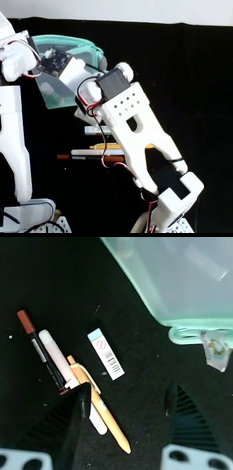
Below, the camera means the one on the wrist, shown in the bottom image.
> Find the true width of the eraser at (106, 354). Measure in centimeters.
1.8
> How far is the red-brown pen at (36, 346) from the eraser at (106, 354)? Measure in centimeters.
8.1
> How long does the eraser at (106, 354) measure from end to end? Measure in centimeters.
6.5
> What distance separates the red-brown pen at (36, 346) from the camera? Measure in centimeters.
25.0
